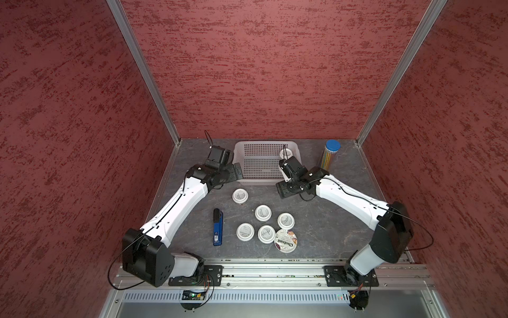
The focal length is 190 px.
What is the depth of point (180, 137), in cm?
126.2
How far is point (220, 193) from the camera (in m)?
0.986
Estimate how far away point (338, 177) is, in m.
1.059
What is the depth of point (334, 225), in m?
0.894
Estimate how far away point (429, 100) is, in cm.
77.0
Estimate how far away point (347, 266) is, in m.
0.672
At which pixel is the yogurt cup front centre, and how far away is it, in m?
(266, 233), 0.800 m
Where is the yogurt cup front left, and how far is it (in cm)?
(245, 232), 80.3 cm
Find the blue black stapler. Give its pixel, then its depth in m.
(218, 215), 0.873 m
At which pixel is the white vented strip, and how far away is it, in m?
(130, 297), 0.712 m
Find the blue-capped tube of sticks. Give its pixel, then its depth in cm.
(332, 146), 93.6 cm
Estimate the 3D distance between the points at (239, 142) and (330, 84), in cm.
56.4
